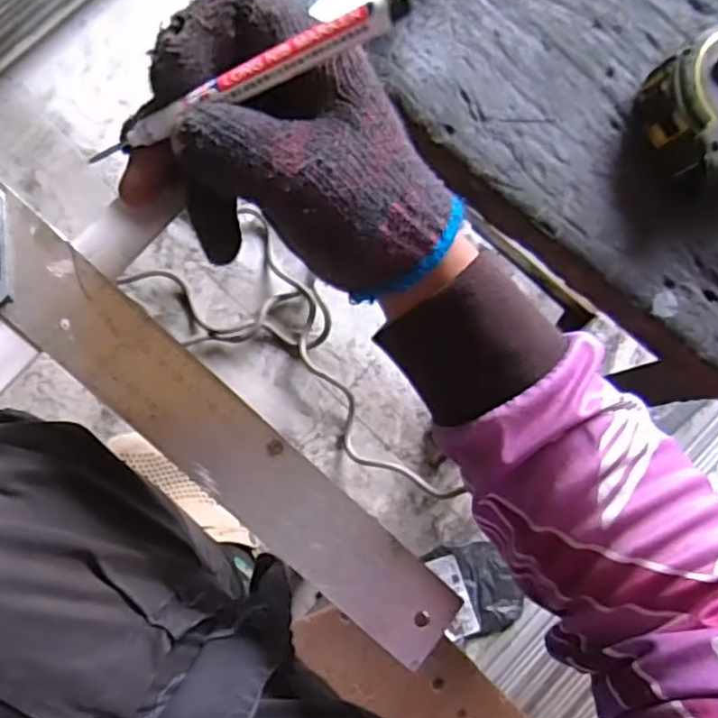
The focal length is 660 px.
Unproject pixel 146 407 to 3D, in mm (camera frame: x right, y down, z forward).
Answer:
(-97, 22, 286)

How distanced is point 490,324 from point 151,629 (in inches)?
7.99

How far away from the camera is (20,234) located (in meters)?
0.281

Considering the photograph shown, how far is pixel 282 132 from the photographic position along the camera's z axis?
9.51 inches

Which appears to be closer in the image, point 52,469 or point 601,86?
point 52,469

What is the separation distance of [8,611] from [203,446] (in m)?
0.106

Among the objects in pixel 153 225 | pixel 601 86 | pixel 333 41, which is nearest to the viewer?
pixel 333 41

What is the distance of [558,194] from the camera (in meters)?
0.410

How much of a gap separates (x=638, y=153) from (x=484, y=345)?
0.691 ft

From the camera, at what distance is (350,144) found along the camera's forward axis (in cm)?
24.9

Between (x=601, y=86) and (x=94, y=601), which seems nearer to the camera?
(x=94, y=601)

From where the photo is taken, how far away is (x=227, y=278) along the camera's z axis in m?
0.750

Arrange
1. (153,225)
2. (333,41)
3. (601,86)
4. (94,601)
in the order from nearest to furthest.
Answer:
(333,41) < (94,601) < (153,225) < (601,86)

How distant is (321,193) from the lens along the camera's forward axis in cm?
24.3

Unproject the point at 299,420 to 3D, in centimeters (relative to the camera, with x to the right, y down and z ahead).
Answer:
(-7.3, 7.4, 75.8)

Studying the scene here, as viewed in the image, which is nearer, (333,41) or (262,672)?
(333,41)

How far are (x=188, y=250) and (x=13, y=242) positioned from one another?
47.2 centimetres

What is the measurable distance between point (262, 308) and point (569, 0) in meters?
0.419

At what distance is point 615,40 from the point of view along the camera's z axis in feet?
1.410

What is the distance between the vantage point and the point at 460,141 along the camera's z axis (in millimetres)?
397

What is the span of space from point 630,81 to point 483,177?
0.112m

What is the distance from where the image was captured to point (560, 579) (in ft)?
1.009

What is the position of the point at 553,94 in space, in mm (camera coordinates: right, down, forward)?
(110, -153, 414)
